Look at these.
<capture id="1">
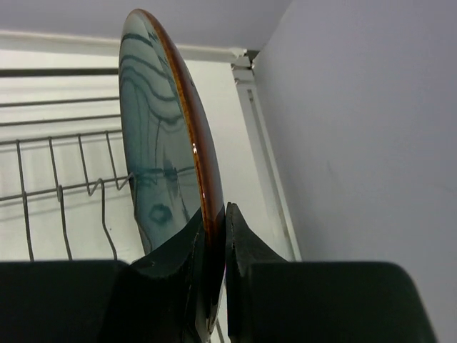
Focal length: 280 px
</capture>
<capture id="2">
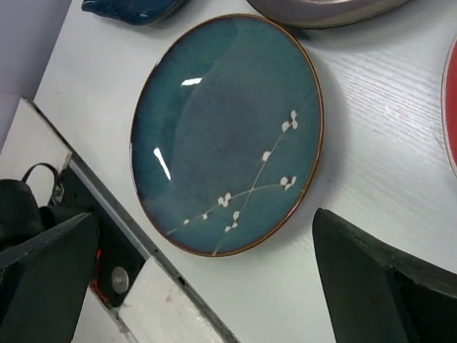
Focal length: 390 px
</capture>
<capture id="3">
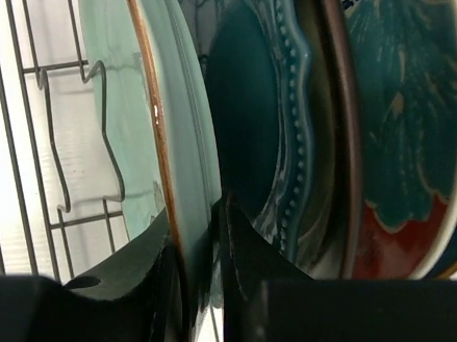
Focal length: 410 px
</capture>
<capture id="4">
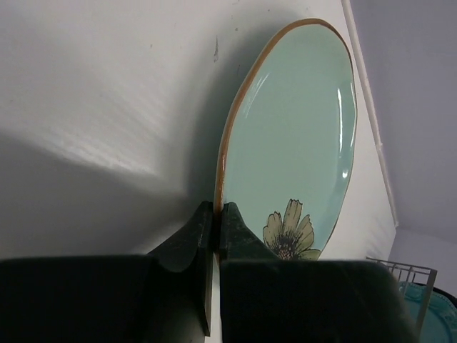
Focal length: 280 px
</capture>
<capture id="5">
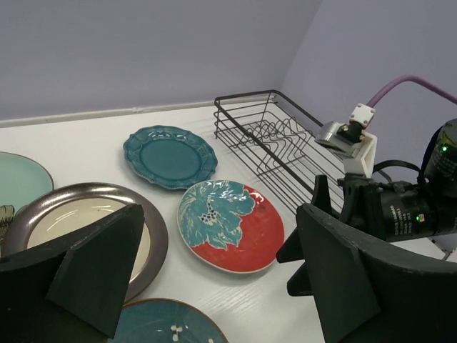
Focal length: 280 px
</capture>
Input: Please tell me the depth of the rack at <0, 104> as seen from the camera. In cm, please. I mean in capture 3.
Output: 28.8 cm
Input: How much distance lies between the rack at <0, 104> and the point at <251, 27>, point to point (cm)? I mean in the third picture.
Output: 21.8 cm
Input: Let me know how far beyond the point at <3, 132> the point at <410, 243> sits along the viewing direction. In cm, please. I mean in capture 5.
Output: 14.1 cm
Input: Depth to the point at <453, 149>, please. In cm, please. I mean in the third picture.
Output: 13.0 cm
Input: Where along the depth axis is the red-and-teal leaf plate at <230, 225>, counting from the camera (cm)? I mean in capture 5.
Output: 54.1 cm
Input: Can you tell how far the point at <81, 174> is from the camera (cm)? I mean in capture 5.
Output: 52.7 cm
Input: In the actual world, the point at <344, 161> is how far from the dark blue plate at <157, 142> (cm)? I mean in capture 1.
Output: 24.4 cm
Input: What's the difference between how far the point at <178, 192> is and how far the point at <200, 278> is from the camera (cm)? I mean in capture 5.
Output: 11.5 cm
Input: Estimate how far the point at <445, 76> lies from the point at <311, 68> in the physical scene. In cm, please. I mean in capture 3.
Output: 4.5 cm
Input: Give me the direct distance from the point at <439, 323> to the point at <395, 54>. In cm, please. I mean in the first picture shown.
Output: 26.5 cm
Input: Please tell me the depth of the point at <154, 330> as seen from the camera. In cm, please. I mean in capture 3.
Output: 7.5 cm
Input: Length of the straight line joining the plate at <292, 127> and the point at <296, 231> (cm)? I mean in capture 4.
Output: 8.6 cm
